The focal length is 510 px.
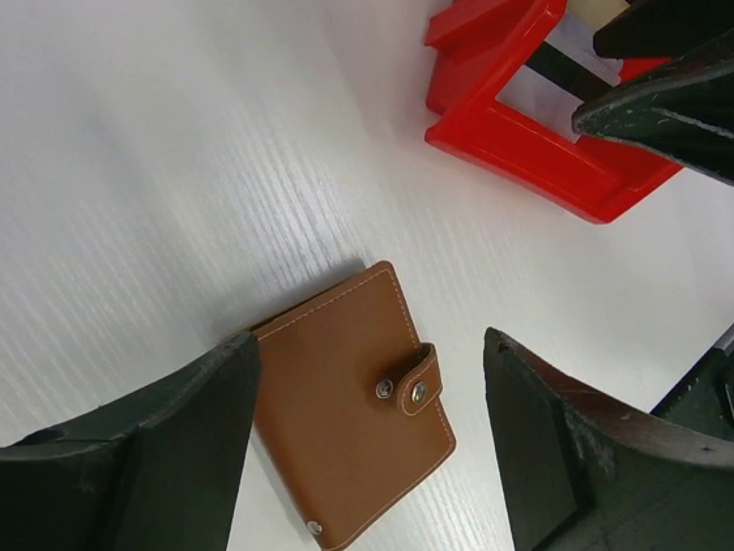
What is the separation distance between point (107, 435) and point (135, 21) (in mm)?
160

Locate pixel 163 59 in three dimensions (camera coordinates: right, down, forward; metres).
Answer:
(-0.073, -0.078, 0.183)

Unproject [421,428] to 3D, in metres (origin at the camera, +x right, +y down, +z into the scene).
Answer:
(0.025, 0.071, 0.234)

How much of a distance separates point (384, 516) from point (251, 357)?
0.149m

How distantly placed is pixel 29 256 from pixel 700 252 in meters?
0.405

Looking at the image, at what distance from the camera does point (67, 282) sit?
17.3 cm

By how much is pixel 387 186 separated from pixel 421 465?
130 mm

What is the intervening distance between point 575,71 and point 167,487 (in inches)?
10.81

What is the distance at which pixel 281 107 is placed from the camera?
0.206 meters

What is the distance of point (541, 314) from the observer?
0.945 ft

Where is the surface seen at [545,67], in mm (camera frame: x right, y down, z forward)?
(92, -107, 261)

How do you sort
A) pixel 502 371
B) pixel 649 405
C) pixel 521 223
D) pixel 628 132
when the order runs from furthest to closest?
pixel 649 405 → pixel 521 223 → pixel 628 132 → pixel 502 371

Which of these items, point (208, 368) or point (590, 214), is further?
point (590, 214)

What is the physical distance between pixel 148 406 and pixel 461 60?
191mm

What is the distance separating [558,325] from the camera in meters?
0.296

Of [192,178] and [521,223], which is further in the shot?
[521,223]

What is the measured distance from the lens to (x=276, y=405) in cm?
19.9

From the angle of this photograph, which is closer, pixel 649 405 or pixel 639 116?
pixel 639 116

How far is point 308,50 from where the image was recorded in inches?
8.27

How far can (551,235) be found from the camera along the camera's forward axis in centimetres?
28.8

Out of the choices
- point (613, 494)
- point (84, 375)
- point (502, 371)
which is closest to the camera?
point (613, 494)

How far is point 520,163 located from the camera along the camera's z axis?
0.754ft

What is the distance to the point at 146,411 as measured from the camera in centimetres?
8.5
